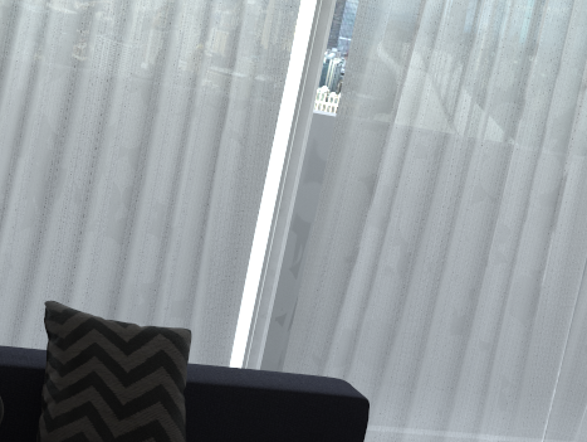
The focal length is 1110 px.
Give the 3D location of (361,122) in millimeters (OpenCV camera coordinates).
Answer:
(226, -332, 3791)

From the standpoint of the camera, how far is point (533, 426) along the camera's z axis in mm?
4302

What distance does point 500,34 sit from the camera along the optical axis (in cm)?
389

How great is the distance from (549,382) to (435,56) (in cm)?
132

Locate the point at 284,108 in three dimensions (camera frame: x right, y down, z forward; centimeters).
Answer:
(-3, -38, 380)

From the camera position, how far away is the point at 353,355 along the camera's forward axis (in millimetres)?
3918

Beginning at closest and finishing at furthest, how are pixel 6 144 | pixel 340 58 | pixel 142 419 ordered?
pixel 142 419
pixel 6 144
pixel 340 58

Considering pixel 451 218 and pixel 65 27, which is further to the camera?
pixel 451 218

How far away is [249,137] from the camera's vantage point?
365 cm

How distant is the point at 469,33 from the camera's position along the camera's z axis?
12.4 ft

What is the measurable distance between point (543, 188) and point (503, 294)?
1.33 ft

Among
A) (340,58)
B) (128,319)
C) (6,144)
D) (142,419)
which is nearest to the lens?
(142,419)

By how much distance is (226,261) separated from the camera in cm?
372

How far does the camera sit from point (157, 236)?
3.61 meters

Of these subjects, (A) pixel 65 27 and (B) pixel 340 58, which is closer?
(A) pixel 65 27

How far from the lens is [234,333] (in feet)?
12.4

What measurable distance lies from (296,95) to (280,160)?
230 mm

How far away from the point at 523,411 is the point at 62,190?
6.38ft

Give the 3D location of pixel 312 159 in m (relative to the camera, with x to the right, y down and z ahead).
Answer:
(0.06, -0.22, 3.95)

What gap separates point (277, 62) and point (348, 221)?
59 centimetres

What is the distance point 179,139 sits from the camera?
355cm

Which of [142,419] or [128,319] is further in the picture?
[128,319]

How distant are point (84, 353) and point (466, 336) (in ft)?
5.52
